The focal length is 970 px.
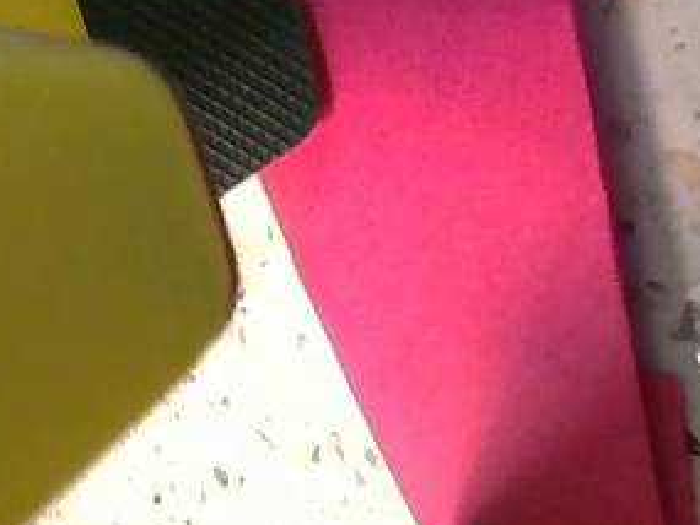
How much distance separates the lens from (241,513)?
0.429 ft

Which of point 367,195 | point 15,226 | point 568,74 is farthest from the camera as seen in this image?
point 367,195

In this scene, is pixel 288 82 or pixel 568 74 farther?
pixel 288 82

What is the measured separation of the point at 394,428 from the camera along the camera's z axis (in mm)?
97

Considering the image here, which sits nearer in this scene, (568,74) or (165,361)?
(165,361)

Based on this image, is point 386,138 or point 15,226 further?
point 386,138

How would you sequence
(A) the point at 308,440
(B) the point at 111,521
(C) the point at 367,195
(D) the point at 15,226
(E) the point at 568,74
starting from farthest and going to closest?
(B) the point at 111,521, (A) the point at 308,440, (C) the point at 367,195, (E) the point at 568,74, (D) the point at 15,226

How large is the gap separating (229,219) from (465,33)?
48mm

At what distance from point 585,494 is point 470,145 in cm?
3.0

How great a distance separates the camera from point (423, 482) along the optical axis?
3.73 inches

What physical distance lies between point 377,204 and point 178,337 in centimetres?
4.6

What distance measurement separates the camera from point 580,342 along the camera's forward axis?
0.246ft

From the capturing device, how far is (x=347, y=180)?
93 millimetres

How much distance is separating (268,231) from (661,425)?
5.3cm

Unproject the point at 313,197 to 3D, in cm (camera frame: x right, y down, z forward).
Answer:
(-0.4, -0.7, 9.8)

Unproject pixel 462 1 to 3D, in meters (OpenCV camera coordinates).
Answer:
(0.009, -0.021, 0.076)

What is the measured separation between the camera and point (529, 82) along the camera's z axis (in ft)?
0.241

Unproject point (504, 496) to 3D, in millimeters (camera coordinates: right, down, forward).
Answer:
(14, 21, 86)

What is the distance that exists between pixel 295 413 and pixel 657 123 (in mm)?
62

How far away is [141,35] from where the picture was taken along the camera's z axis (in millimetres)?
90

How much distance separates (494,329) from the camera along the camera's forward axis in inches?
3.24

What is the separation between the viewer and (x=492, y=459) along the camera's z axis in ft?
0.282
